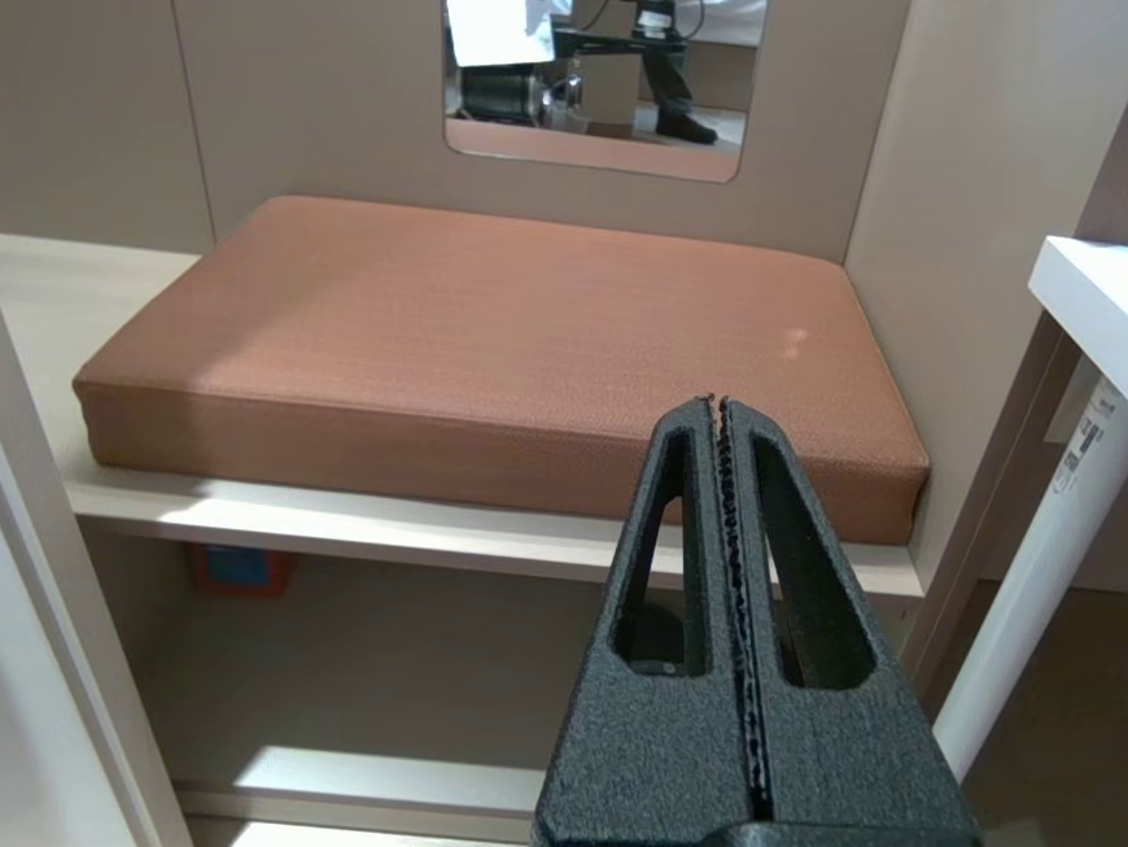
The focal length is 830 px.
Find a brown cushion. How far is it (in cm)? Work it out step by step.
Position in the image: (499, 337)
Edges: (126, 323), (903, 403)
Size in pixels = √((903 − 126)² + (403 − 323)²) = 781 px
True size ≈ 66.8 cm
Distance = focal length × true size / size in pixels = 830 × 66.8 / 781 = 71.0 cm
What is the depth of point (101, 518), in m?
0.646
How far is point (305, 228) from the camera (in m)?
0.887
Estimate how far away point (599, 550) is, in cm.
67.2
